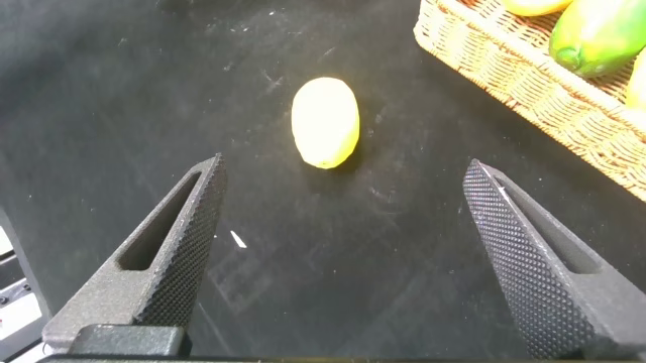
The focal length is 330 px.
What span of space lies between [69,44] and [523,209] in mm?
556

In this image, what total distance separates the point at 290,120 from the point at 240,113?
0.188ft

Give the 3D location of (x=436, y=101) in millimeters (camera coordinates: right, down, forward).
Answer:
(111, -80, 314)

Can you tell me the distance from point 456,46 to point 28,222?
0.491 m

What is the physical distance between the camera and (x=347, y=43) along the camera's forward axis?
0.351m

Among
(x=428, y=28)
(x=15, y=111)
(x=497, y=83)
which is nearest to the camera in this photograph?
(x=497, y=83)

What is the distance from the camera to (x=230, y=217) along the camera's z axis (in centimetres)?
32.0

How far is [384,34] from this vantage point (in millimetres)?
346

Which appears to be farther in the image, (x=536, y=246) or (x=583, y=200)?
(x=583, y=200)

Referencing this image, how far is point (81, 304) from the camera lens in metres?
0.070

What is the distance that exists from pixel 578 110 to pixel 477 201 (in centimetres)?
20.1

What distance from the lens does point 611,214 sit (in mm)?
257

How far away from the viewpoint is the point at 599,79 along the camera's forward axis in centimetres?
28.5

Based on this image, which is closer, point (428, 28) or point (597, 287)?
point (597, 287)

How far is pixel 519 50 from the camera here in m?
0.244

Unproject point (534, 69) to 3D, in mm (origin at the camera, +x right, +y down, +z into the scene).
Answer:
(164, -89, 248)

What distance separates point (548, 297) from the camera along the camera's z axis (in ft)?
0.244

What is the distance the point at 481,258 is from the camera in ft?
0.874

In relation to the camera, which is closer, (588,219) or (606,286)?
(606,286)

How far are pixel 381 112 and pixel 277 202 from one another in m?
0.134

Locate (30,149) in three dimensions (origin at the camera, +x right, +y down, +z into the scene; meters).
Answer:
(-0.355, -0.043, 0.397)

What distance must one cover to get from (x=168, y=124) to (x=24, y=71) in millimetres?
253

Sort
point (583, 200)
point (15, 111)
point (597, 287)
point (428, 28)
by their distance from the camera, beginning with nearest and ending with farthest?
point (597, 287) < point (583, 200) < point (428, 28) < point (15, 111)
